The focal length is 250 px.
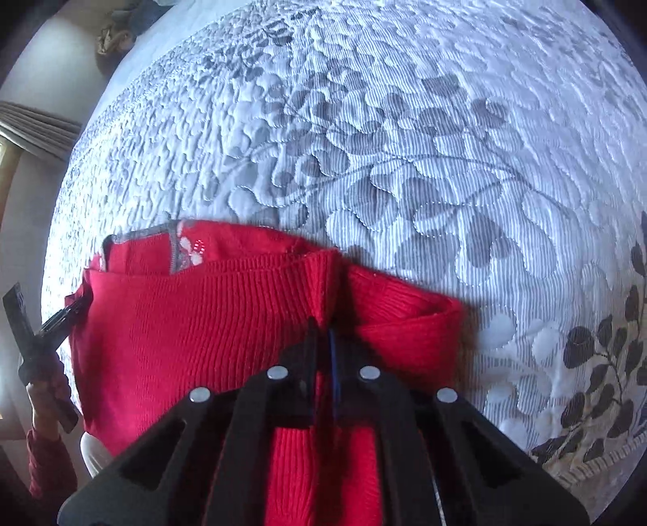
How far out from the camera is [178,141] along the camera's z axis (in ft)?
0.715

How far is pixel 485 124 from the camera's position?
99 millimetres

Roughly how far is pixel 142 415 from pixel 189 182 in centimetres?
20.0

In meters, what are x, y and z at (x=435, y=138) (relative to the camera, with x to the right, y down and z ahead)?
(0.060, -0.069, 0.112)

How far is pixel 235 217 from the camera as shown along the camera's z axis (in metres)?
0.161

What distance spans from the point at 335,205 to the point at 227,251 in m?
0.074

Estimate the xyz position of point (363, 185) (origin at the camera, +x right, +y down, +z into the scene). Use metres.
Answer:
(0.021, -0.043, 0.126)

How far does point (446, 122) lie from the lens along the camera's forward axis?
4.29 inches

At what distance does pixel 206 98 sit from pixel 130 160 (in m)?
0.162

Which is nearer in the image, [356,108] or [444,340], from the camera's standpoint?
[444,340]

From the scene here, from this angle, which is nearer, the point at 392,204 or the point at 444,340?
the point at 444,340

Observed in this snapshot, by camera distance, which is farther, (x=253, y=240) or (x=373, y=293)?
(x=253, y=240)

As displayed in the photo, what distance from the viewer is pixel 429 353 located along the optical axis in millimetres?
87

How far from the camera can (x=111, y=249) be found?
0.725 ft

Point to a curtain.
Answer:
(37, 129)

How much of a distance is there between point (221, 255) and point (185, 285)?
0.113ft

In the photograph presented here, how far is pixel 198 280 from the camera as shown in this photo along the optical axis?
148mm

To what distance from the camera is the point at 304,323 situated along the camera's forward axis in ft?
0.389
